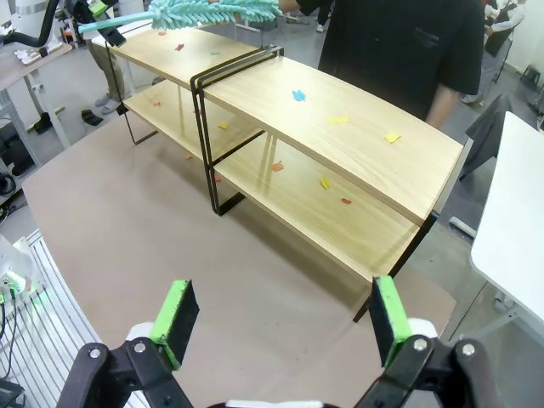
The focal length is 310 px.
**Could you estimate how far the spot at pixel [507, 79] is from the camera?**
339.6 cm

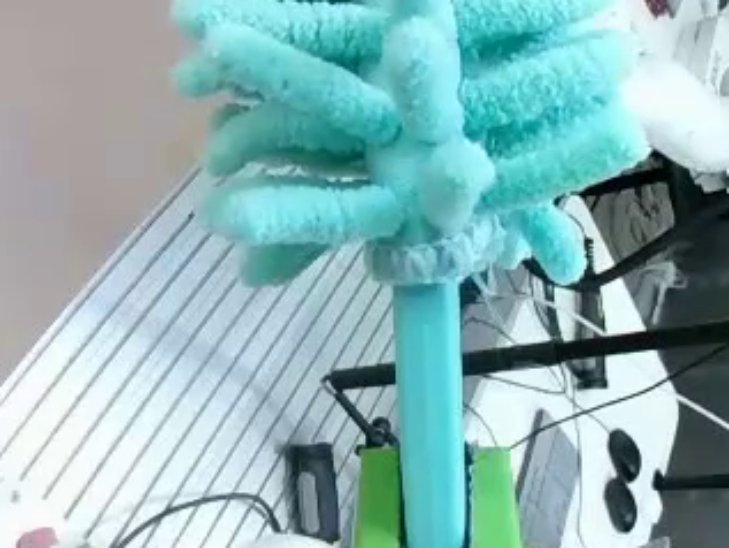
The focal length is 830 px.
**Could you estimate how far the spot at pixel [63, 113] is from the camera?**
66.6 cm

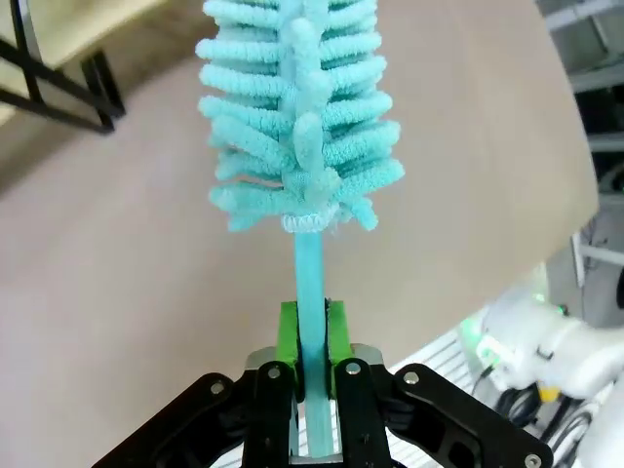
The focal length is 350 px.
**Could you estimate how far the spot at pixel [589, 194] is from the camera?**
44.9 cm

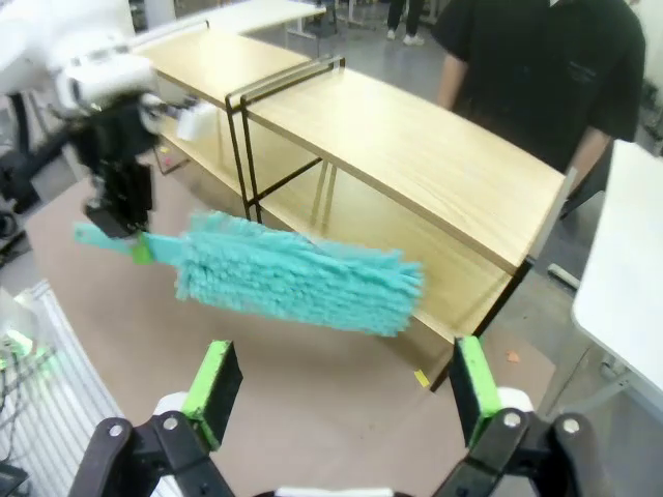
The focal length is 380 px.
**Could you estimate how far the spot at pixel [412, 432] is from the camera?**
54.0 cm

